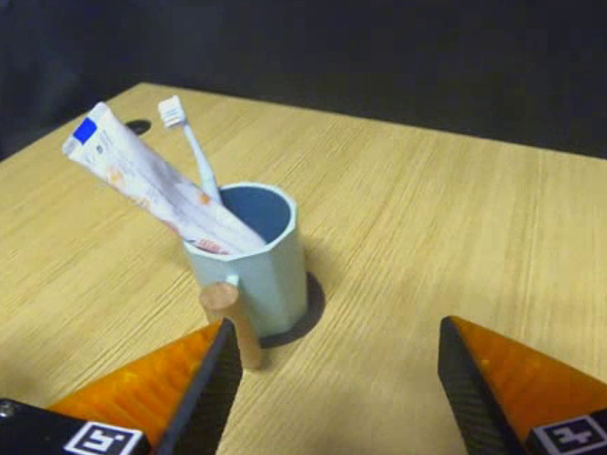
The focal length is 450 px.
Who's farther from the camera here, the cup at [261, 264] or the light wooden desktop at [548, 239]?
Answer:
The light wooden desktop
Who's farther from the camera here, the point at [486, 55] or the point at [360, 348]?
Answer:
The point at [486, 55]
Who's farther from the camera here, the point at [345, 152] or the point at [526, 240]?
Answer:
The point at [345, 152]
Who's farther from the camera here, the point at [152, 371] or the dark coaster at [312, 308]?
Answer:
The dark coaster at [312, 308]
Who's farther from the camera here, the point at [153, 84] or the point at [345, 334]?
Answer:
The point at [153, 84]
